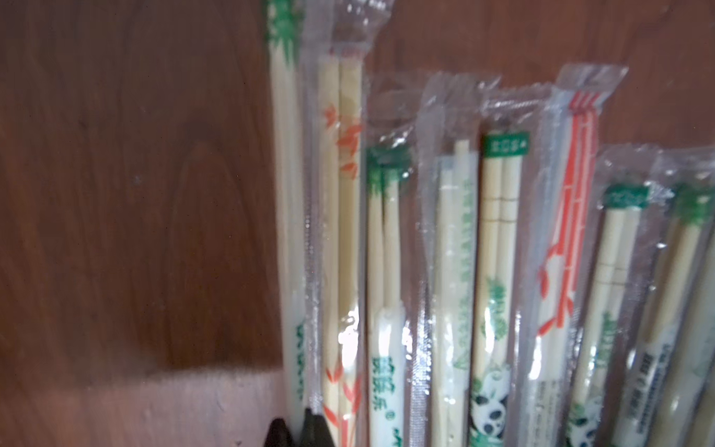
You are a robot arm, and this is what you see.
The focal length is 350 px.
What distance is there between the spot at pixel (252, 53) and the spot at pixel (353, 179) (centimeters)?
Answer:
4.0
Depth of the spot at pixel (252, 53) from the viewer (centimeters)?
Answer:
8.4
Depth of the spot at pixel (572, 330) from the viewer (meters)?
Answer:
0.135
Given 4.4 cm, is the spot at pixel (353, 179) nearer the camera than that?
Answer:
No
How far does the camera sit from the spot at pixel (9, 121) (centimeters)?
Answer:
7.1
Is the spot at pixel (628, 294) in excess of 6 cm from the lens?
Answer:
Yes
